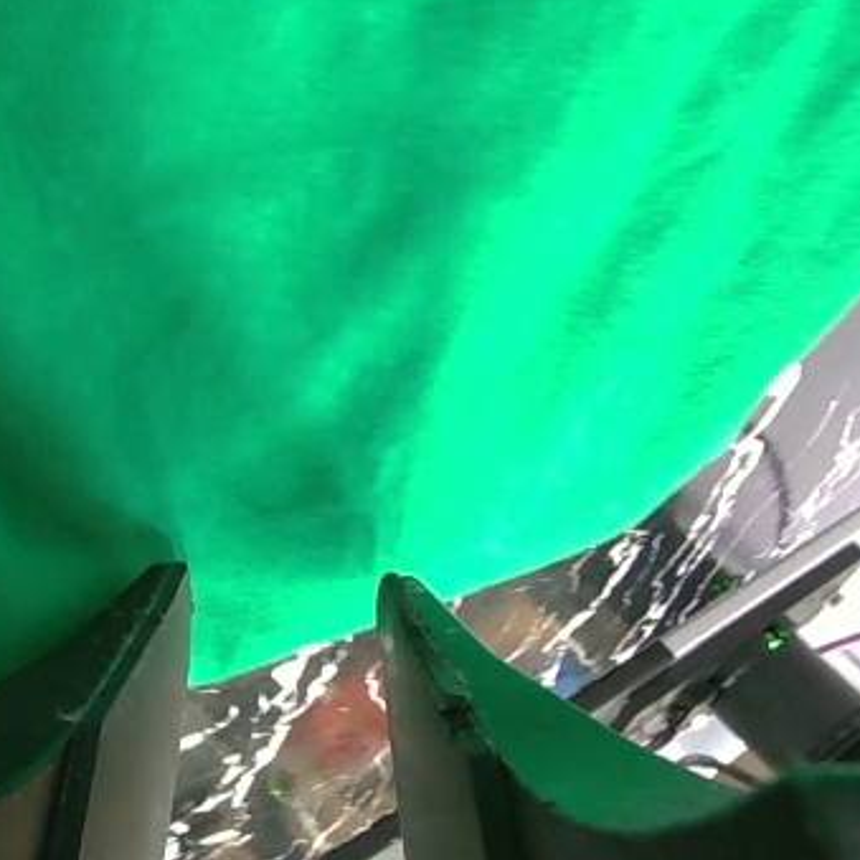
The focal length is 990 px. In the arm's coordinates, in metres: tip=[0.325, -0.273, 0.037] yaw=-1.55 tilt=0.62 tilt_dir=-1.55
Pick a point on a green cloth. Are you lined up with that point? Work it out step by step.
Green cloth: pixel (13, 227)
Going straight down, the gripper lands at: (267, 575)
Gap right in the picture ≈ -0.024 m
Gap up in the picture ≈ 0.069 m
Picture right, in the arm's axes = (cos(yaw), sin(yaw)) = (cos(-1.55), sin(-1.55)) = (0.021, -1.000)
Picture up, in the arm's axes = (-sin(yaw), cos(yaw)) = (1.000, 0.021)
Move = gap right × picture right + gap up × picture up = -0.024 × (0.021, -1.000) + 0.069 × (1.000, 0.021) = (0.068, 0.025) m
Target = tip + move = (0.325, -0.273) + (0.068, 0.025) = (0.393, -0.248) m
Length of the move = √(0.068² + 0.025²) = 0.072 m
Lined up (within 0.02 m)? 0.072 ≥ 0.02, so no
